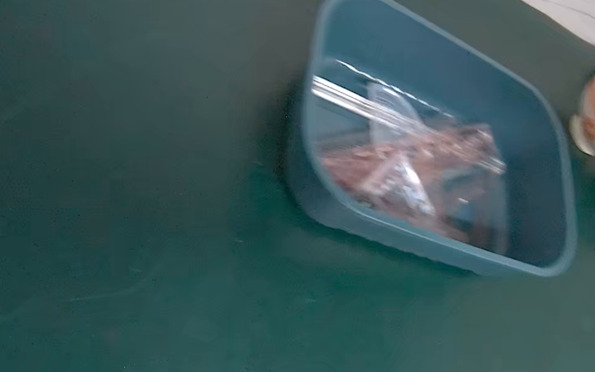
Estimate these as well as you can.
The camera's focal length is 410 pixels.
how far away is the point at (251, 281) from the camera in this shot
A) 0.264 m
B) 0.541 m
Answer: A) 0.264 m
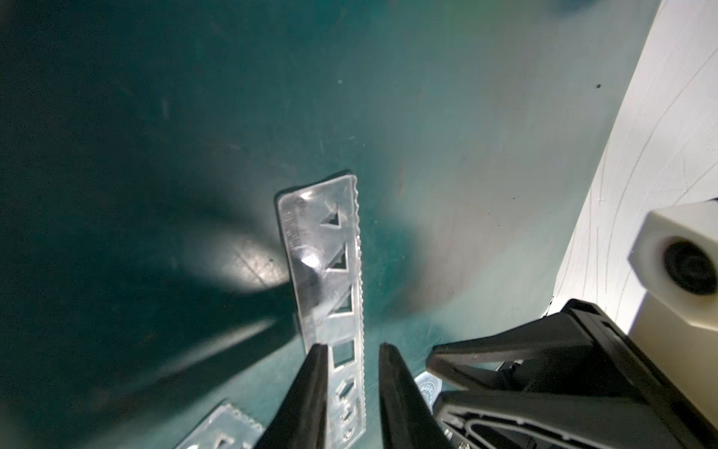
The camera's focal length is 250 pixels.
how far away is the point at (344, 53) from the camera in this shot
A) 0.049 m
B) 0.078 m
Answer: B) 0.078 m
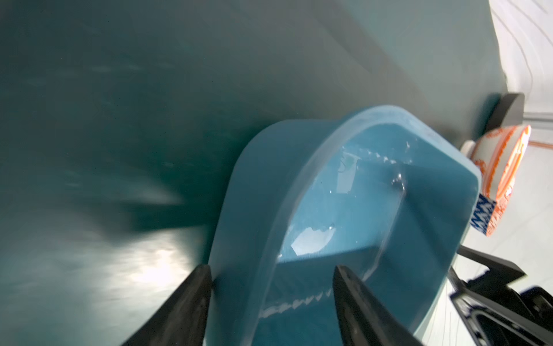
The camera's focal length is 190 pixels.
how far away is the point at (351, 220) from the camera in this shot
A) 0.396 m
B) 0.194 m
C) 0.095 m
D) 0.046 m
Answer: B) 0.194 m
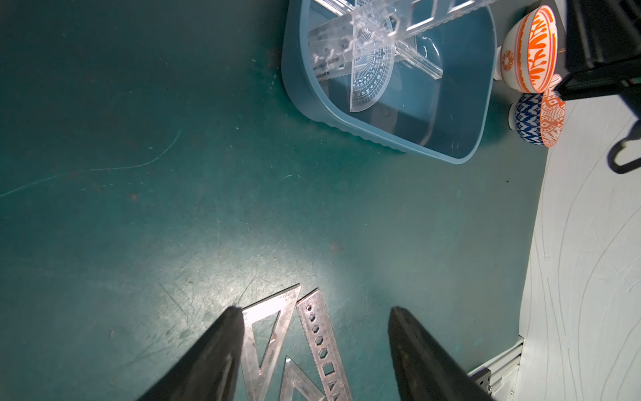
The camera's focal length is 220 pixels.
how far away is the point at (81, 44) from the camera in this shot
A) 0.413 m
B) 0.137 m
C) 0.238 m
D) 0.718 m
Answer: B) 0.137 m
